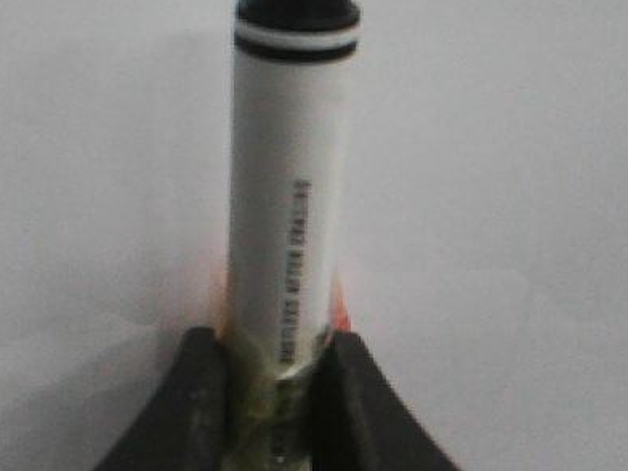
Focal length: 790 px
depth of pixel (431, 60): 13.6 cm
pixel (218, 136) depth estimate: 12.8 cm
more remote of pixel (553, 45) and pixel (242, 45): Pixel (553, 45)
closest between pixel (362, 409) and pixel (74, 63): Pixel (362, 409)
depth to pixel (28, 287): 12.4 cm
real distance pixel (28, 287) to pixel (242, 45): 6.3 cm
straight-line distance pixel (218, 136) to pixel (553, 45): 6.5 cm
